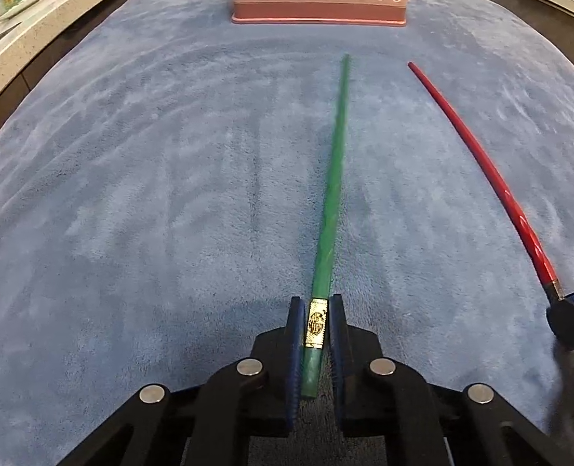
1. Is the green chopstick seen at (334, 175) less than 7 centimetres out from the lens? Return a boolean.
False
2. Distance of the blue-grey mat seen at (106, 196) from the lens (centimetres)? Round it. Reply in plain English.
The blue-grey mat seen at (106, 196) appears at a camera distance of 16 centimetres.
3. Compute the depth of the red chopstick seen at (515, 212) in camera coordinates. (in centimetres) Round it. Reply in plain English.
The range from the camera to the red chopstick seen at (515, 212) is 15 centimetres.
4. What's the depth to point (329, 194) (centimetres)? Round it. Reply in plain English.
Point (329, 194) appears at a camera distance of 16 centimetres.
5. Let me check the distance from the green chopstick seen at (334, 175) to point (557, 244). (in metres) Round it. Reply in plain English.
Point (557, 244) lies at a distance from the green chopstick seen at (334, 175) of about 0.14 metres.
